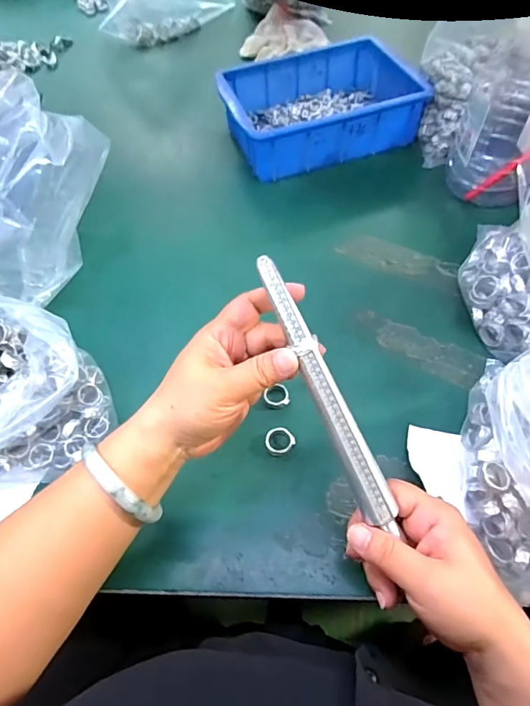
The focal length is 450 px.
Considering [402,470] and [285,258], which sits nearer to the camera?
[402,470]

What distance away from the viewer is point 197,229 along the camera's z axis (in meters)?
0.55

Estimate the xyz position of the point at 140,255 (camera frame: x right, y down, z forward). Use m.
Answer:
(-0.148, -0.115, 0.530)

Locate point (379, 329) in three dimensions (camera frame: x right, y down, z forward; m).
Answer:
(0.113, -0.024, 0.445)

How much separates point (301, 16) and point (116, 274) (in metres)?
0.63

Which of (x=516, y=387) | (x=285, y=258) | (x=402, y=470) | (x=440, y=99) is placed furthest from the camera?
(x=440, y=99)

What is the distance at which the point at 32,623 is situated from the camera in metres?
0.26

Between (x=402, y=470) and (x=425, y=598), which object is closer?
(x=425, y=598)

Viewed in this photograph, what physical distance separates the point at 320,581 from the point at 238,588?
0.06m

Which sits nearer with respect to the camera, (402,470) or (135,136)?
(402,470)

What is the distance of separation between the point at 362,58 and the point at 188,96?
283 mm

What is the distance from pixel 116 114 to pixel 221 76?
0.667 ft

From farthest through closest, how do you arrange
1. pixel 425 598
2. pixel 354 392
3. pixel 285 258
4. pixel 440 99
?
pixel 440 99 → pixel 285 258 → pixel 354 392 → pixel 425 598

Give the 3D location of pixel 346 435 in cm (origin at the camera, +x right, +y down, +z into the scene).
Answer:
(5.1, 5.2, 28.1)

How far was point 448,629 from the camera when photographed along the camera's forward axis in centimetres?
25.6

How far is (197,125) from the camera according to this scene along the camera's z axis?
0.69 m

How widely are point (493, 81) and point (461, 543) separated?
20.88 inches

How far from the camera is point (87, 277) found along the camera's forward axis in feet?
1.65

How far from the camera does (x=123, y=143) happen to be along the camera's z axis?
25.14 inches

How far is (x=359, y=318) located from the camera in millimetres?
454

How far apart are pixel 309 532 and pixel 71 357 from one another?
0.24m

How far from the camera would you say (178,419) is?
0.897 feet

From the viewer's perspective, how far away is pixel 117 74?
77.9cm
